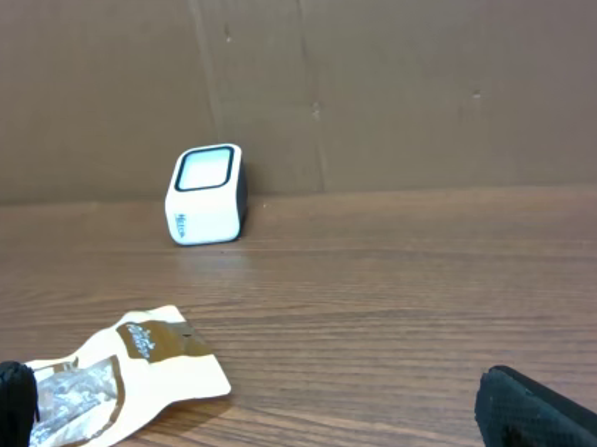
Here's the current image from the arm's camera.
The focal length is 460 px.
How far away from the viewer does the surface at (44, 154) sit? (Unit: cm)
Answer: approx. 76.0 cm
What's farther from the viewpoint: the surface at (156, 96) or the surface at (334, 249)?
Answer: the surface at (156, 96)
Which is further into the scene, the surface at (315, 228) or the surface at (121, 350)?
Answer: the surface at (315, 228)
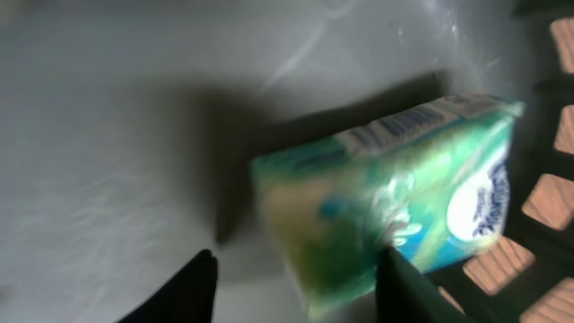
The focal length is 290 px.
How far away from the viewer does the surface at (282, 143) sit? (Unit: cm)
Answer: approx. 9.5 cm
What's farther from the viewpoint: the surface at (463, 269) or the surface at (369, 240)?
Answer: the surface at (463, 269)
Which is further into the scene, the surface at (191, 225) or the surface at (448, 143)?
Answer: the surface at (191, 225)
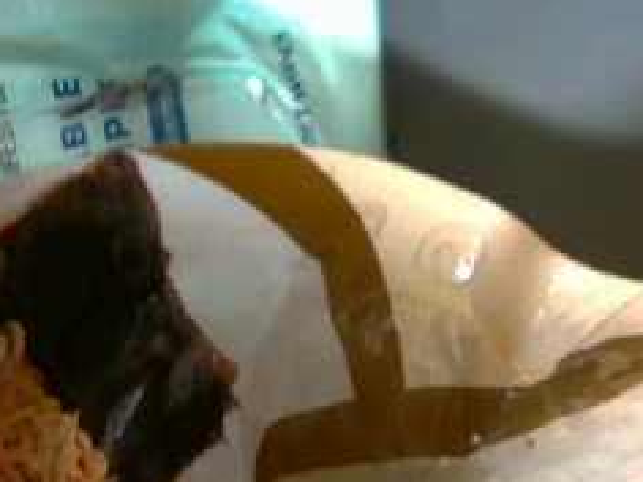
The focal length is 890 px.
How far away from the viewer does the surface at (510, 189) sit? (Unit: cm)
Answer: approx. 14.9 cm
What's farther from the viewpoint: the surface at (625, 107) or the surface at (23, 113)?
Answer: the surface at (625, 107)
